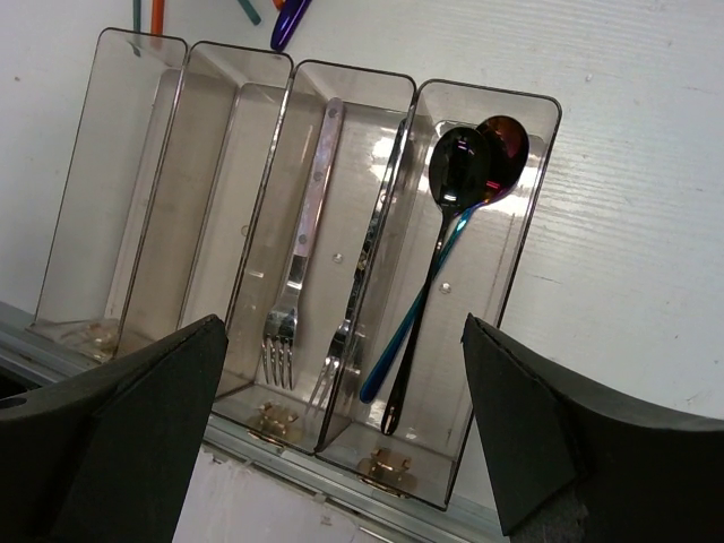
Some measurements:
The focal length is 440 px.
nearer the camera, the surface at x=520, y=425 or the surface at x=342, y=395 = the surface at x=520, y=425
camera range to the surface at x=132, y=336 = 32.2 centimetres
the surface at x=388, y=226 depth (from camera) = 26.8 centimetres
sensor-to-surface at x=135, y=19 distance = 37.4 centimetres
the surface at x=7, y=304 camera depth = 41.6 centimetres
